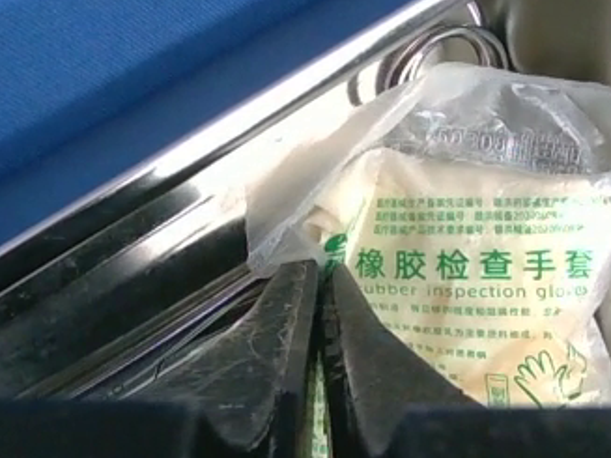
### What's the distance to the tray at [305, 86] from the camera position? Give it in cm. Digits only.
9.8

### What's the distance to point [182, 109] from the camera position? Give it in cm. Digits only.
11.7

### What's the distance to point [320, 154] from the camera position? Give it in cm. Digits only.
14.6

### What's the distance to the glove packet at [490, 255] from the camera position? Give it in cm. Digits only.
13.8

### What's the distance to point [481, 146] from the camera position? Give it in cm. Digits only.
13.9

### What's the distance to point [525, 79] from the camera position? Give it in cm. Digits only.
14.2

